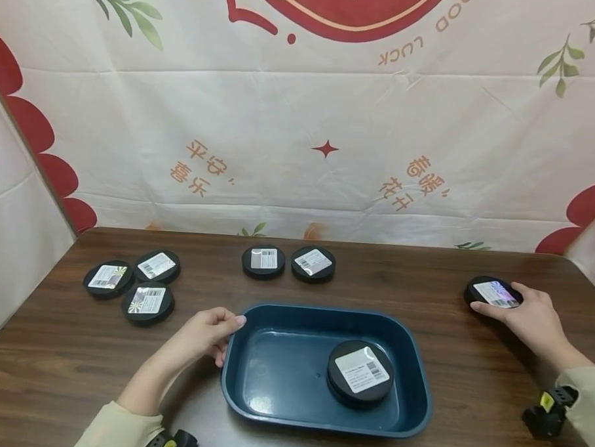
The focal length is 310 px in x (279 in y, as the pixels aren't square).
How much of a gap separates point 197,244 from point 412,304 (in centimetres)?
41.9

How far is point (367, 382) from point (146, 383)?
259mm

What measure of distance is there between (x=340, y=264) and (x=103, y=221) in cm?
51.5

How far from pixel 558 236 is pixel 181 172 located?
0.73 meters

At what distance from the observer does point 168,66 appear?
0.42 metres

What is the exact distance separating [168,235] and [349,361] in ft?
1.47

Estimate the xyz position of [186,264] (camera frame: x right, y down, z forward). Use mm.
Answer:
(-213, 88, 579)

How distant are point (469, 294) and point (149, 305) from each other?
52.7cm

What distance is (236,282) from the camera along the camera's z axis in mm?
562

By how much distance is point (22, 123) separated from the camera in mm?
478

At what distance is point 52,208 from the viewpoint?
542mm

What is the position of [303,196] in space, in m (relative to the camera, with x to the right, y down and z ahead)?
(0.011, -0.056, 0.591)

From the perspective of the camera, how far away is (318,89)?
0.46m

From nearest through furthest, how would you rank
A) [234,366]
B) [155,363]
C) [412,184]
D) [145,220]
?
[155,363], [234,366], [412,184], [145,220]

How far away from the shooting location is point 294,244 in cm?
62.9

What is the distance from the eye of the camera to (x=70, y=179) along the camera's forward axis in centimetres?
56.0

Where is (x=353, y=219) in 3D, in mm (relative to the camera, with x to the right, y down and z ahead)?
(108, -8, 622)

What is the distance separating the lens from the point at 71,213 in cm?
60.3

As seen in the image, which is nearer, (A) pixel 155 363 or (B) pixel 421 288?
(A) pixel 155 363

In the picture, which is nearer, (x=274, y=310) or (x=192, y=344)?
(x=192, y=344)

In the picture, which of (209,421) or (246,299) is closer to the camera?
(209,421)

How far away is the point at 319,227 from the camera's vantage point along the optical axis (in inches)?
25.15

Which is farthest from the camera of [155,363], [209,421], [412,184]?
[412,184]
